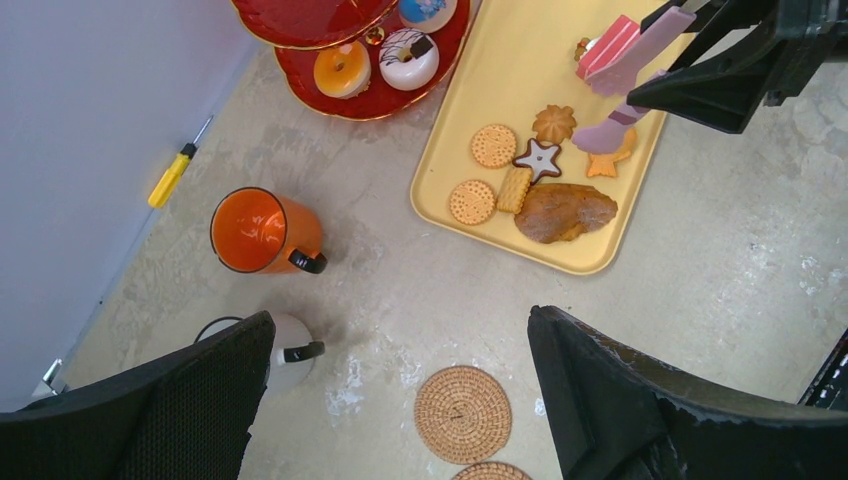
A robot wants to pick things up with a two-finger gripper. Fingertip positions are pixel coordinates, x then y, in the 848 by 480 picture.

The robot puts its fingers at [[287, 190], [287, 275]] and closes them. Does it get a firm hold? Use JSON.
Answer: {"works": true}

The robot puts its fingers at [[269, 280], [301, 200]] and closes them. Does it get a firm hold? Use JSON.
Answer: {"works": true}

